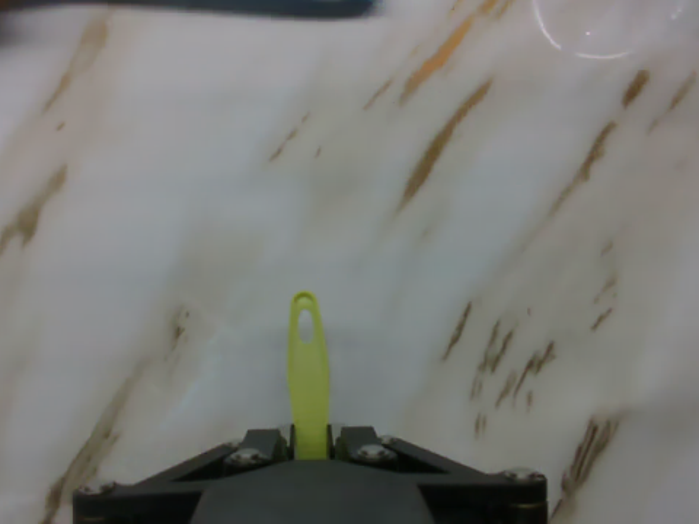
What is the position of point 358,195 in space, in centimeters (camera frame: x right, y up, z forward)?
(0.4, 3.0, 30.0)

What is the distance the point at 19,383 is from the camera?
283 mm

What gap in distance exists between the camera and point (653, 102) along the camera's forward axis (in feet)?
1.032

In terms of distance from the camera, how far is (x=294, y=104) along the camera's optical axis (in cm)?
30.1

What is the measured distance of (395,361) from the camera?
0.296m

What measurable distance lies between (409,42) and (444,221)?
8.5 centimetres

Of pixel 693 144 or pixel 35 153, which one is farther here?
pixel 693 144

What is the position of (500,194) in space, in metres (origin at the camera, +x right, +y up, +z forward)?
(0.069, 0.031, 0.305)

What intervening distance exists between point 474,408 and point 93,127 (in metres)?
0.213

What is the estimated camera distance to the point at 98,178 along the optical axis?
0.957 feet

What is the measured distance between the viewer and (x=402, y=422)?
0.295 meters

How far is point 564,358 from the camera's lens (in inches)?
11.89

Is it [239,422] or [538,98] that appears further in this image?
[538,98]

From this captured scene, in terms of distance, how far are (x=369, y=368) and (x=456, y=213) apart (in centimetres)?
8.1

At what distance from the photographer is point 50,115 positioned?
292mm

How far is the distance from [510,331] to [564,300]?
2.8 cm

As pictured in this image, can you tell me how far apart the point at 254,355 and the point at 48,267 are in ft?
0.325

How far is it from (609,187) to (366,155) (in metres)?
0.113

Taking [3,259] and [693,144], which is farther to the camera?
[693,144]

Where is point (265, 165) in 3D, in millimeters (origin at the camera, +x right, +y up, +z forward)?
(-38, 44, 298)

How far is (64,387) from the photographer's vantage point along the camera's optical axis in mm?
284
